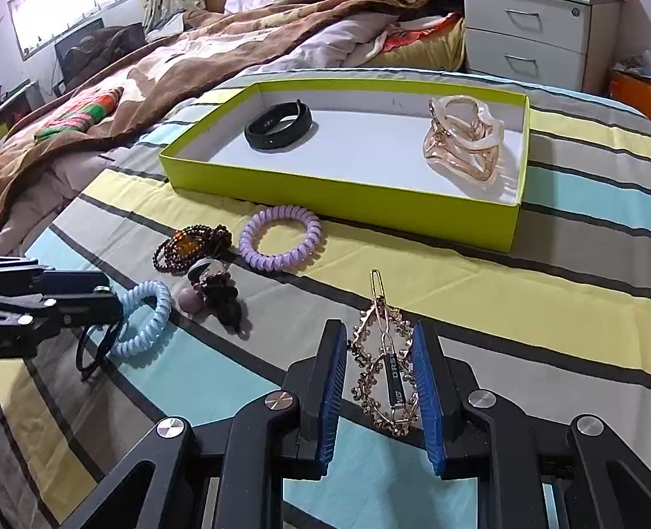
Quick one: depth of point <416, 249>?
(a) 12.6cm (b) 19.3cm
(b)
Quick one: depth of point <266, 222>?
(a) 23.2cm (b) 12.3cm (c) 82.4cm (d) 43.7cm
(a)
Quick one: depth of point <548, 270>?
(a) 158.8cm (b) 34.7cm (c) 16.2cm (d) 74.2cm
(c)
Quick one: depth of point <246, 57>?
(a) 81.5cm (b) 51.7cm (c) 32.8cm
(a)
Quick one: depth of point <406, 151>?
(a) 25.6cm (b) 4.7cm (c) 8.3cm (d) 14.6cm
(a)
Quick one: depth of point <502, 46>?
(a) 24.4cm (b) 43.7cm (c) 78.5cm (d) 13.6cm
(c)
